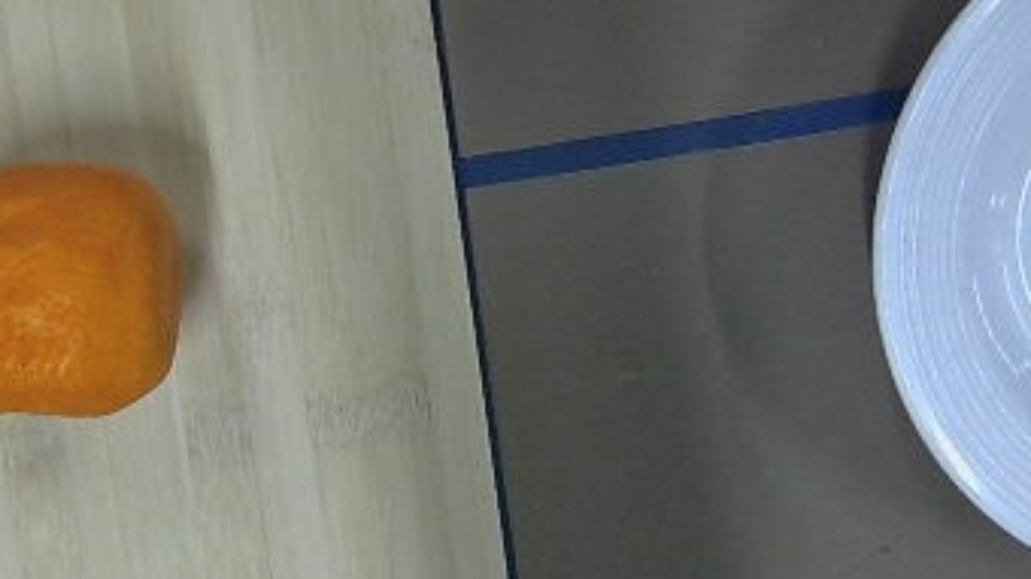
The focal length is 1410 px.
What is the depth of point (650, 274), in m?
0.453
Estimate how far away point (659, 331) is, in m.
0.455
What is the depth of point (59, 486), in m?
0.441
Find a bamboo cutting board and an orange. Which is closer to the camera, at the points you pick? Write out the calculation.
Bamboo cutting board: at (265, 550), depth ≈ 44.6 cm
Orange: at (50, 262), depth ≈ 36.6 cm
Depths: 36.6 < 44.6
Answer: orange
